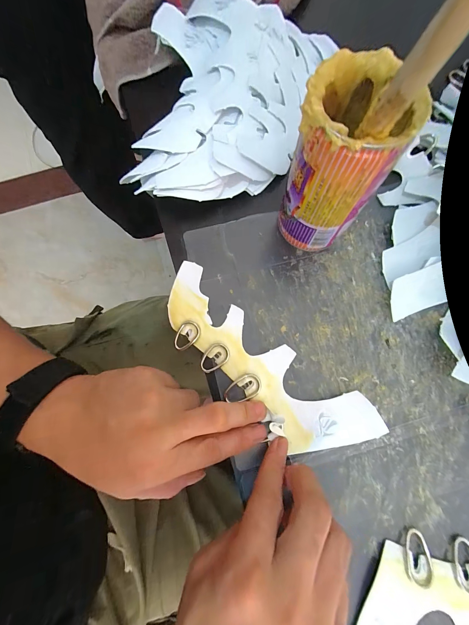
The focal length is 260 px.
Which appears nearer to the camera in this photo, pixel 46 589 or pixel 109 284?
pixel 46 589

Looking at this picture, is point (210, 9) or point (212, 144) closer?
point (212, 144)

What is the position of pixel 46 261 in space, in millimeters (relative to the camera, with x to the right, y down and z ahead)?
(-777, -213, 1079)

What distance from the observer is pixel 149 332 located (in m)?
0.358

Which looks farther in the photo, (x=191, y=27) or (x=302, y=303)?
(x=191, y=27)

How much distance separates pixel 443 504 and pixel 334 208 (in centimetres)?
24.6

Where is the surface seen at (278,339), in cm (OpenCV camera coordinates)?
(3.9, 2.5, 23.5)

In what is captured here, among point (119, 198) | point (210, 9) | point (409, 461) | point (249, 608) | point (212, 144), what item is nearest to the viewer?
point (249, 608)

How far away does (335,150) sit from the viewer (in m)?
0.147

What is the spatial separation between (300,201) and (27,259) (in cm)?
125.4

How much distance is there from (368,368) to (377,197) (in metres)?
0.178

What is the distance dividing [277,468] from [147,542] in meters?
0.269

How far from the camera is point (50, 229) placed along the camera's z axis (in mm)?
1093

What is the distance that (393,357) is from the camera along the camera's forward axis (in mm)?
232

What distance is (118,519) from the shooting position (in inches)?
12.09

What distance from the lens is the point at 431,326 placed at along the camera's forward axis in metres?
0.239

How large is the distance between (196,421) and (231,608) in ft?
0.297

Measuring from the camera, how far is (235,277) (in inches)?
9.86

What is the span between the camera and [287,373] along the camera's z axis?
226 millimetres

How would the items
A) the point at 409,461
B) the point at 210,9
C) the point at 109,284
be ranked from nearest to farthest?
the point at 409,461, the point at 210,9, the point at 109,284

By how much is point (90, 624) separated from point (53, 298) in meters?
1.026

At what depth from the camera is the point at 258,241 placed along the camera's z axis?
0.846ft

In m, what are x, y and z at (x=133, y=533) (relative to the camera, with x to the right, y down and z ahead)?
(-0.124, 0.270, 0.318)
